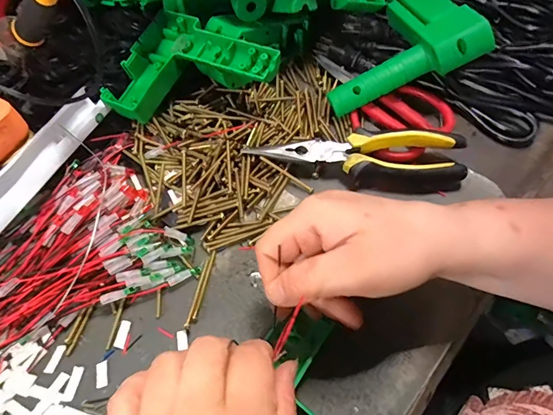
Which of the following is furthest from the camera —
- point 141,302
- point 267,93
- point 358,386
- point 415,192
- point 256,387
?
point 267,93

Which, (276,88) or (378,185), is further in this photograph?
(276,88)

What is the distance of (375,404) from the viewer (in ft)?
0.862

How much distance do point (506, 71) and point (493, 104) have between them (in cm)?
3.5

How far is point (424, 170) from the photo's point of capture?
0.332 metres

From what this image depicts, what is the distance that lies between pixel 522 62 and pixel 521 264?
26.7 cm

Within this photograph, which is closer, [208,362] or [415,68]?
[208,362]

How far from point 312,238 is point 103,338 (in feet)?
0.613

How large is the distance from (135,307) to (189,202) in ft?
0.319

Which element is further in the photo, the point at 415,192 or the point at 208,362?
the point at 415,192

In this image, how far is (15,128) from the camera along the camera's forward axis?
0.325m

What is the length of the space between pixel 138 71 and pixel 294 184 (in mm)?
201

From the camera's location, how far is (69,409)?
0.857ft

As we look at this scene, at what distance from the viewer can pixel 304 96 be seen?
399 millimetres

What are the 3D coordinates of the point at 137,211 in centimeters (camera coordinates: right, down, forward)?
(-12.4, 0.4, 33.7)

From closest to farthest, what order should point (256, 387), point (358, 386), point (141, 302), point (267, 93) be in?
point (256, 387) < point (358, 386) < point (141, 302) < point (267, 93)

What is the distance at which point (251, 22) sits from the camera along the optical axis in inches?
15.09

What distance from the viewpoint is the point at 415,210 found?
0.214 meters

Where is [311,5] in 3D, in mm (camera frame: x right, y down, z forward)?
(34, -200, 379)

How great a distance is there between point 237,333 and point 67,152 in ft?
0.722

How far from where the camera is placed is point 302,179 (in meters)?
0.356

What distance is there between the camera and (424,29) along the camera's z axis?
372 mm

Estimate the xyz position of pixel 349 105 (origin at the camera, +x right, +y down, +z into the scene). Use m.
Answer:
(0.072, -0.100, 0.376)
